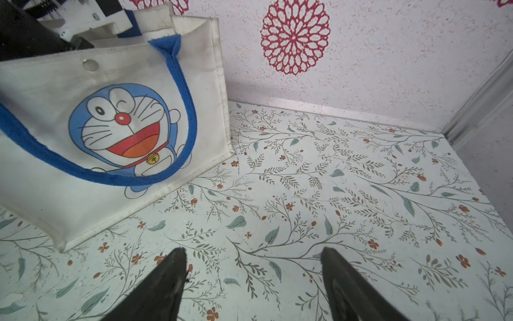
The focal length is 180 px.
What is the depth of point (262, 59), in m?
0.51
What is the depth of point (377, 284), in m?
0.25
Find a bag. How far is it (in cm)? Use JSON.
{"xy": [123, 108], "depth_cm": 22.5}
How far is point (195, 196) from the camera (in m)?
0.34
